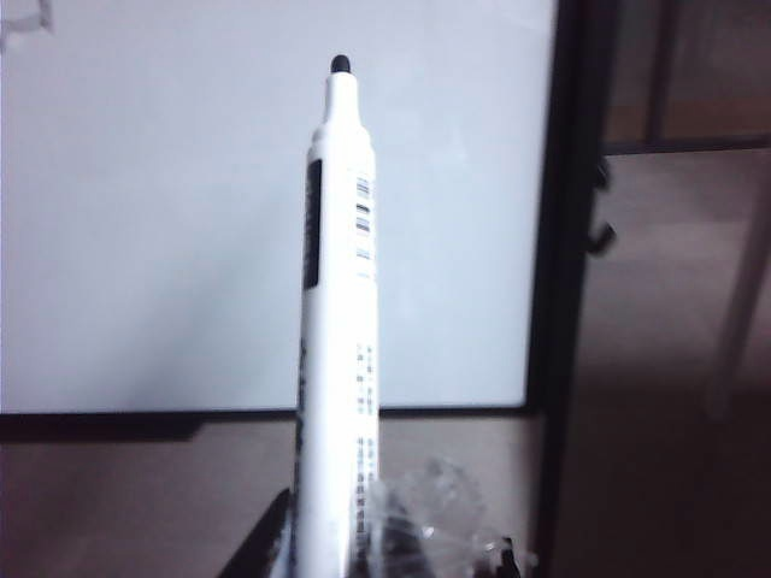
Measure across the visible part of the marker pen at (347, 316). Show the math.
Real span ~ 1.4 cm
Endpoints: (302, 315), (375, 318)
Span in pixels = sqrt((375 - 302)**2 + (318 - 315)**2) = 73 px
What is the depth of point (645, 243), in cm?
215.3
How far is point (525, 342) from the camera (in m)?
0.47
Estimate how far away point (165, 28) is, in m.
0.36
